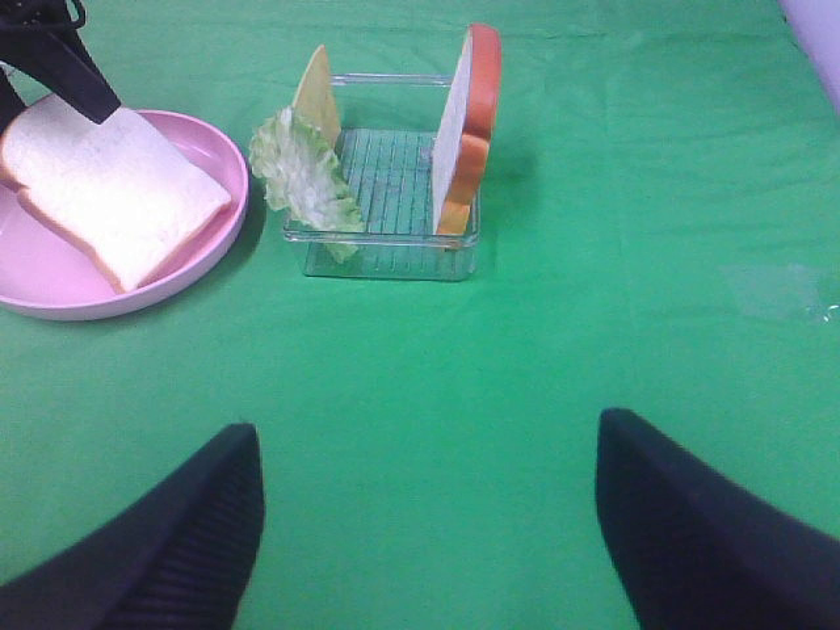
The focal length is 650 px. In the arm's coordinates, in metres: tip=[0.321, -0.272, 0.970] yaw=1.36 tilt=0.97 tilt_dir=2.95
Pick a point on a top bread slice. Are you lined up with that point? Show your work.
Top bread slice: pixel (109, 184)
Spot straight below the gripper: below the image
Offset right in the image: about -0.218 m
Offset up in the image: about 0.289 m
Image right, in the arm's axes = (cos(yaw), sin(yaw)) = (cos(1.36), sin(1.36)) = (0.209, 0.978)
Image up, in the arm's axes = (-sin(yaw), cos(yaw)) = (-0.978, 0.209)
Move = offset right * image right + offset up * image up = -0.218 * (0.209, 0.978) + 0.289 * (-0.978, 0.209) = (-0.328, -0.153) m
New position = tip + move = (0.321, -0.272) + (-0.328, -0.153) = (-0.007, -0.425) m
Length of the move = sqrt((-0.328)^2 + (-0.153)^2) = 0.362 m
Lined up (within 0.02 m)? 0.362 >= 0.02, so no
